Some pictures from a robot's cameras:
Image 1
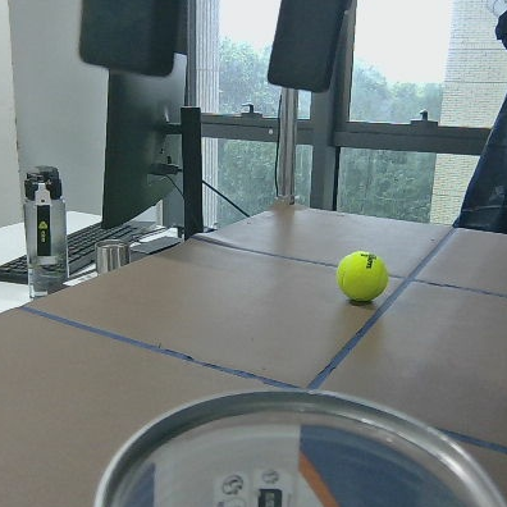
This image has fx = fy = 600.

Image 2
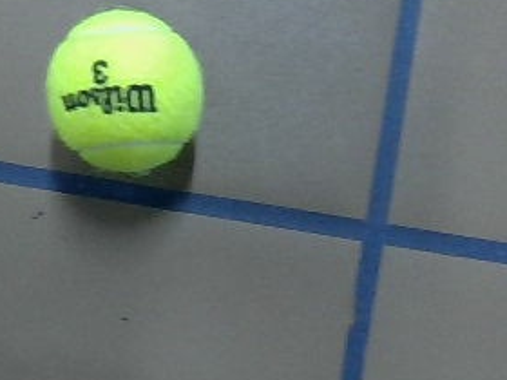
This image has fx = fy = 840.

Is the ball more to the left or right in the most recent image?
Left.
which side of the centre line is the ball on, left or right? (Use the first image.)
Right.
